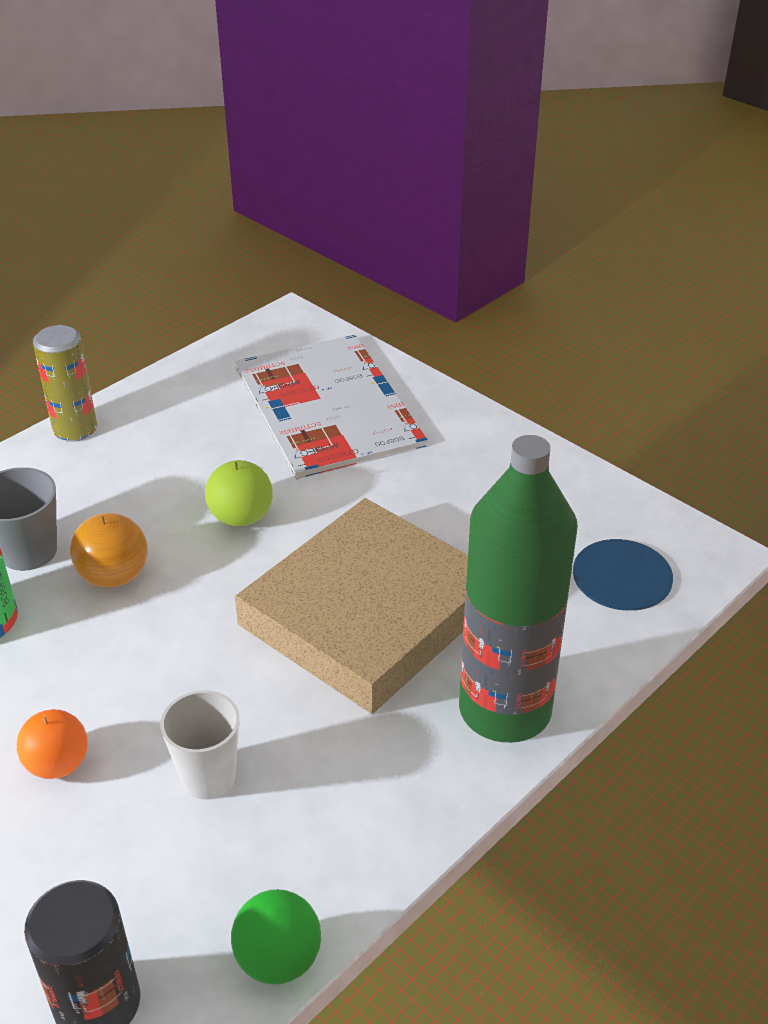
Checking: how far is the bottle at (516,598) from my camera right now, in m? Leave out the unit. 1.02
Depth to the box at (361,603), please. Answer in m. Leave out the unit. 1.21
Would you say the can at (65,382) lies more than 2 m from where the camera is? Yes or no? no
